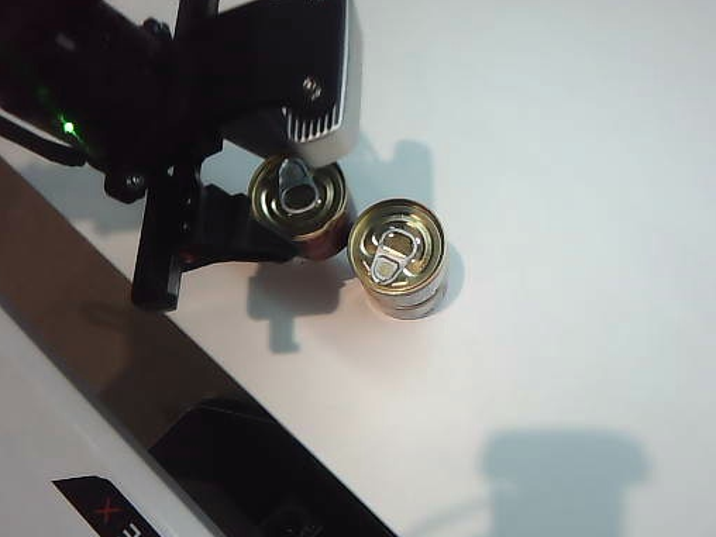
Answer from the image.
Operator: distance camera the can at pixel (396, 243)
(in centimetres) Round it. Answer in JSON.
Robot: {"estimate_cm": 35}
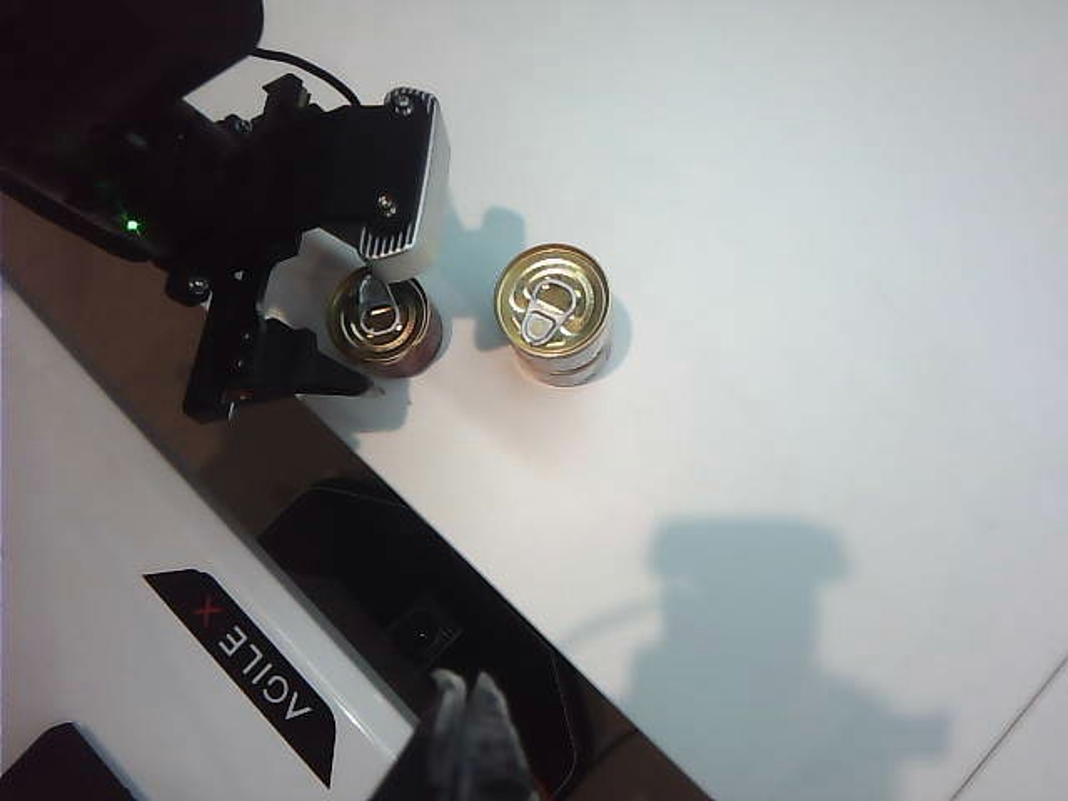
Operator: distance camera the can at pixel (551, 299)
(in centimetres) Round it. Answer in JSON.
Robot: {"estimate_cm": 35}
